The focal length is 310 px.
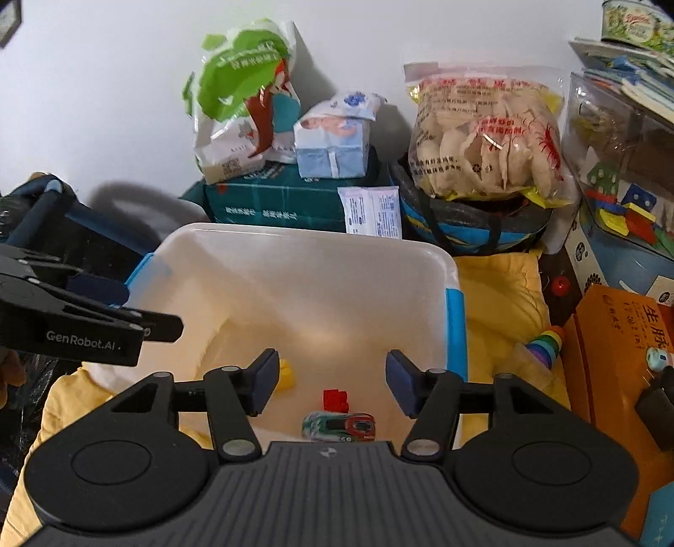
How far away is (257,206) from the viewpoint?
0.50 meters

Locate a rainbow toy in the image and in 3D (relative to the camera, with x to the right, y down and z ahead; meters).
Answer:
(546,343), at (0.244, 0.070, 0.297)

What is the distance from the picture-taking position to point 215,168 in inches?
17.82

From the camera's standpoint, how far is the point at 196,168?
28.56 inches

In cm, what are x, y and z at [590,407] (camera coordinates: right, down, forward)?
(27.3, 13.2, 23.1)

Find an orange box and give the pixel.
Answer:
(619, 349)

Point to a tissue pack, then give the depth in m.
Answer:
[333,147], 0.422 m

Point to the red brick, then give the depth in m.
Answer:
(335,400), 0.290 m

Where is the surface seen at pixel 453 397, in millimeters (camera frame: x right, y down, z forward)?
(32, 31, 77)

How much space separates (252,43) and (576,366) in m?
0.65

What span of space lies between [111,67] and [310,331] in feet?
2.77

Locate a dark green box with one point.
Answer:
[278, 198]

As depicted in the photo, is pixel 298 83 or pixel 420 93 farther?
pixel 298 83

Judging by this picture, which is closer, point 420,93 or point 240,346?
point 240,346

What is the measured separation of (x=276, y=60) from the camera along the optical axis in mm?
407

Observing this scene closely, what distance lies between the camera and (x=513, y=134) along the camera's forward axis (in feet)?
1.04

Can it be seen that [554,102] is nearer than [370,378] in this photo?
No

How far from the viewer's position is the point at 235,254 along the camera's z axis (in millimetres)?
309

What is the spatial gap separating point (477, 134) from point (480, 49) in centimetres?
21.2

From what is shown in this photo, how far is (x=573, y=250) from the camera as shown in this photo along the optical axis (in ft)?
1.46

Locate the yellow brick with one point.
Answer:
[287, 373]

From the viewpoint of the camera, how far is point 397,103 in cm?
49.7

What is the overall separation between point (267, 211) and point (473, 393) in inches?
18.41
